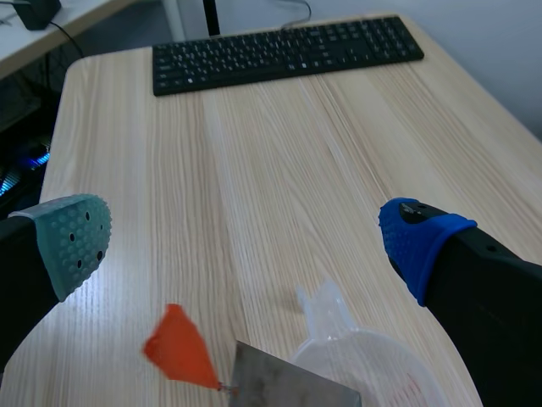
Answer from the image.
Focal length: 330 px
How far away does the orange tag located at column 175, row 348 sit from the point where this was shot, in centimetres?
28.1 centimetres
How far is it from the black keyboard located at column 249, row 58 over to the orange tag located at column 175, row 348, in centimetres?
41.8 centimetres
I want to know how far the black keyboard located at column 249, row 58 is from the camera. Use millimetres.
510 millimetres
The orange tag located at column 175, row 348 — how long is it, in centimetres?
6.8 centimetres
